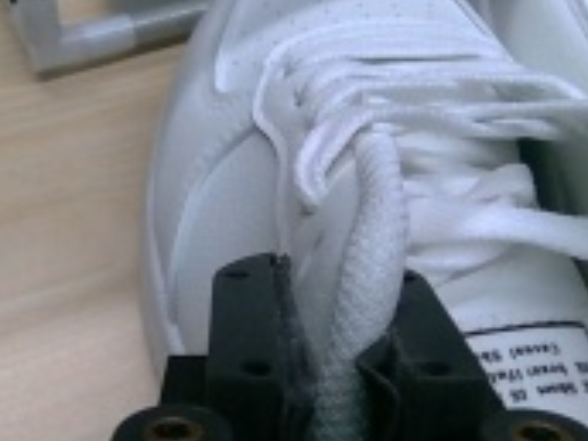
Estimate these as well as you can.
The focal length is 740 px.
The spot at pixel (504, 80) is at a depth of 5.8 inches.
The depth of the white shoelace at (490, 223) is 5.0 inches.
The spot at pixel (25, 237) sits 8.3 inches from the camera.
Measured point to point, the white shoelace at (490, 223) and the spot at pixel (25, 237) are 5.4 inches apart.
